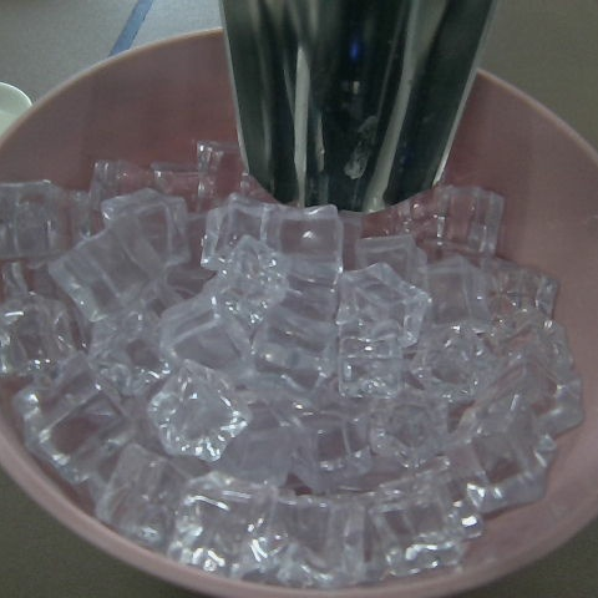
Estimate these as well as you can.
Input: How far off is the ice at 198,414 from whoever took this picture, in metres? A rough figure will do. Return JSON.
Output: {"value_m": 0.16}
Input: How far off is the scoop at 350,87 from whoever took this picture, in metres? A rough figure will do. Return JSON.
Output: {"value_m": 0.17}
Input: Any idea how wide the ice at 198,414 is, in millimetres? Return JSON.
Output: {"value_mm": 24}
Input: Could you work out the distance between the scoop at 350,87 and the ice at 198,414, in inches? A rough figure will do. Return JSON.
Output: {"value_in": 4}
